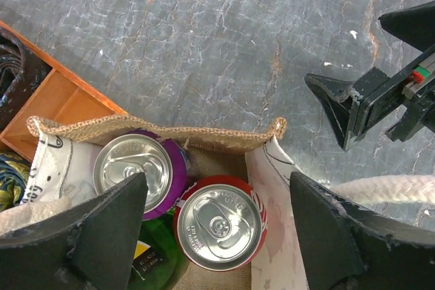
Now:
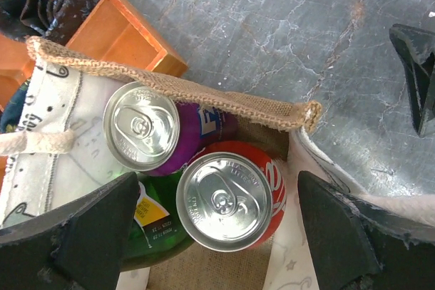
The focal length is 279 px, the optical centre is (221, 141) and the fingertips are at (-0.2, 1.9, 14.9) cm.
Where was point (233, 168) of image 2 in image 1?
[226, 197]
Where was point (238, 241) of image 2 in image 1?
[234, 259]
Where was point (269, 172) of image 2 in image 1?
[254, 197]
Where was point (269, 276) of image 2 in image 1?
out of view
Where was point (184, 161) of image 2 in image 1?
[176, 198]
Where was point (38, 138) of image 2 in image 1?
[41, 207]
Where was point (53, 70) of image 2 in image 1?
[52, 142]
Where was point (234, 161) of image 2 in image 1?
[225, 191]
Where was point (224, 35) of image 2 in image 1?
[172, 93]
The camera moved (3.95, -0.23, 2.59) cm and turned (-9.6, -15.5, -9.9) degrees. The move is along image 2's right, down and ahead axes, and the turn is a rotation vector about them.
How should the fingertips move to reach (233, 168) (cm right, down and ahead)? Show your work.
In image 1: (226, 197)
Lens distortion: small
With the camera's turn undone = (226, 197) rotated by (9.6, 15.5, 9.9) degrees = (297, 157)
Shift in x = 297 − 233 = 64 px
Pixels from centre = 297 − 221 = 76 px
Depth = (focal length × move right − pixels from centre × move ahead) / shift = (279 × 3.95 − 76 × 2.59) / 64 = (1102.05 − 196.84) / 64 = 905.21 / 64 = 14.1 cm
Right of the camera = (x − centre x) × depth / focal length = (233 − 221) × 14.1 / 279 = 0.6 cm
Down from the camera = (y − centre y) × depth / focal length = (168 − 141) × 14.1 / 279 = 1.4 cm
Offset = (right, down, depth) − fingertips = (0.6, 1.4, 14.1) − (-0.2, 1.9, 14.9) = (0.8, -0.5, -0.8) cm
Between the fingers? yes
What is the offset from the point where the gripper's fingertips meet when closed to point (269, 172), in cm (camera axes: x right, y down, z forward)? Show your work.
In image 1: (254, 197)
Lens distortion: small
With the camera's turn undone = (254, 197) rotated by (9.6, 15.5, 9.9) degrees = (326, 163)
Shift in x = 326 − 269 = 57 px
Pixels from centre = 326 − 221 = 105 px
Depth = (focal length × move right − pixels from centre × move ahead) / shift = (279 × 3.95 − 105 × 2.59) / 57 = (1102.05 − 271.95) / 57 = 830.1 / 57 = 14.6 cm
Right of the camera = (x − centre x) × depth / focal length = (269 − 221) × 14.6 / 279 = 2.5 cm
Down from the camera = (y − centre y) × depth / focal length = (172 − 141) × 14.6 / 279 = 1.6 cm
Offset = (right, down, depth) − fingertips = (2.5, 1.6, 14.6) − (-0.2, 1.9, 14.9) = (2.7, -0.3, -0.3) cm
Between the fingers? maybe
